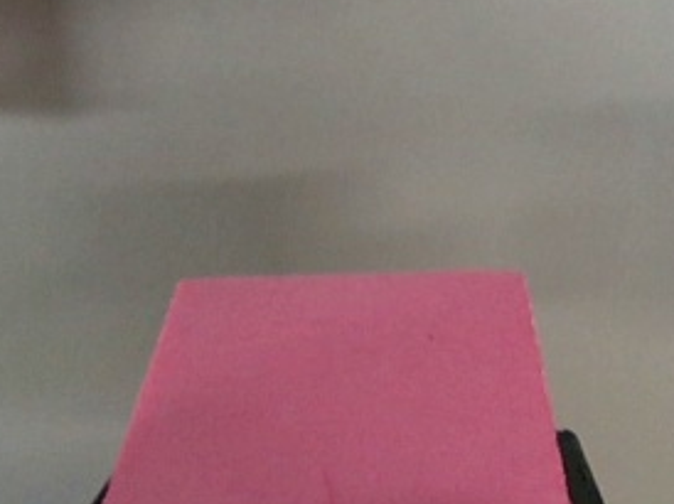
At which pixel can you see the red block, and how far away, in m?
(330,451), 0.134 m

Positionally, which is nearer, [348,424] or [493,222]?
[348,424]

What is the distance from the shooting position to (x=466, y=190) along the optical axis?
274mm

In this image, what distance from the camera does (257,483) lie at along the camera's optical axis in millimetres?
131

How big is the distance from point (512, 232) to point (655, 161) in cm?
4.6

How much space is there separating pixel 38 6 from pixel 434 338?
168mm

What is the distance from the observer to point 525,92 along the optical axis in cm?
25.8

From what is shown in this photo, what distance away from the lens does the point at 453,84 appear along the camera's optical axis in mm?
260

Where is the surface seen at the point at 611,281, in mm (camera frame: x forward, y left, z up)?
(282, -82, -9)

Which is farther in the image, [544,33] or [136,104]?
[136,104]

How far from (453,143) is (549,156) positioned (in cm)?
2.8

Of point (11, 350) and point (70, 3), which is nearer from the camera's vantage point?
point (70, 3)

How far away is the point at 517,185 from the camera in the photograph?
272 mm

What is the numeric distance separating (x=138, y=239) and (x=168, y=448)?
0.163 meters

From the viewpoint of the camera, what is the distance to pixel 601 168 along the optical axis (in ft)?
0.872

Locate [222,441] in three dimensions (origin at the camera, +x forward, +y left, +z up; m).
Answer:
(0.138, 0.015, -0.026)

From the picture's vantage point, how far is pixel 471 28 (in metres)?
0.252

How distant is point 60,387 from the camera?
1.059ft
